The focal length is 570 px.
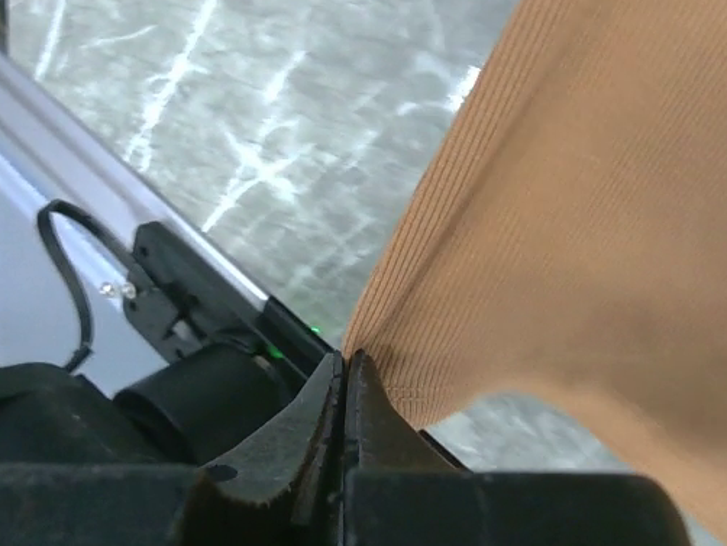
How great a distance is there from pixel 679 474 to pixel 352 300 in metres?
0.132

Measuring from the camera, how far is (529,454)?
8.25 inches

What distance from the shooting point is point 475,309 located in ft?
0.531

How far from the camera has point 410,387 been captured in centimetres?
15.8

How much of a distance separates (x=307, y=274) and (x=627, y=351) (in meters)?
0.133

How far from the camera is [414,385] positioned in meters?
0.158

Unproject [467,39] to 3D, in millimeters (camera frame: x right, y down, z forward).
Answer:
(32, -72, 177)

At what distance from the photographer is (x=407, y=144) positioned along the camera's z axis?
200mm

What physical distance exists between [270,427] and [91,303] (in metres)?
0.309

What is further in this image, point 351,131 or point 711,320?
point 351,131

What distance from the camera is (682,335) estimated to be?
157mm

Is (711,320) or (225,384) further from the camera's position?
(225,384)

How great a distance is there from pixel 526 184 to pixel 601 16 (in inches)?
1.73

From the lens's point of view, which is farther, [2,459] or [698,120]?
[2,459]

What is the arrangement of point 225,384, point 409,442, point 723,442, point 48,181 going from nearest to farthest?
point 409,442, point 723,442, point 225,384, point 48,181

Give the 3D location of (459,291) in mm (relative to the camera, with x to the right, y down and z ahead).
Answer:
(27, 5, 158)

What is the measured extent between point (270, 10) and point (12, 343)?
0.387m

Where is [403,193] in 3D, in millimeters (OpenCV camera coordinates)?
(14, -29, 207)

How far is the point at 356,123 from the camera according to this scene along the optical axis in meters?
0.210

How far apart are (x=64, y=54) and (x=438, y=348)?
0.264 meters

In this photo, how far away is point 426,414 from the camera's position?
0.165 metres

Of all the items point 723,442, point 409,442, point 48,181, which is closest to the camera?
point 409,442

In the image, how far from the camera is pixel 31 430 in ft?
0.570
